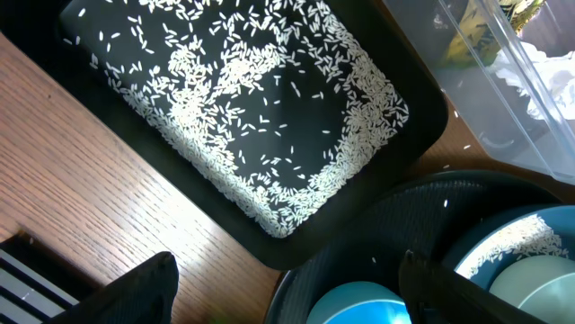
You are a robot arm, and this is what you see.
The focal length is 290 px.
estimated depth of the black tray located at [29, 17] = 19.5 cm
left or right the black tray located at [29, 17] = Left
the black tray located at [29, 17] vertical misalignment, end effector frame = Up 7.4 cm
